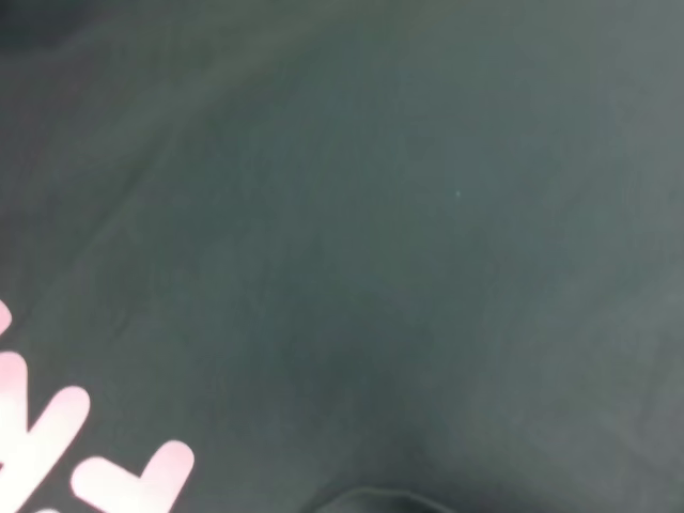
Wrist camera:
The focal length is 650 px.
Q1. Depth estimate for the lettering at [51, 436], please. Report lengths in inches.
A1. 8

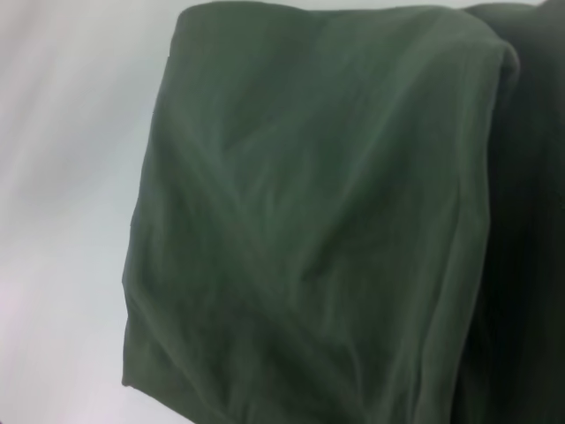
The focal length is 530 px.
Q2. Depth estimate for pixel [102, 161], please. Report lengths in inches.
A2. 16

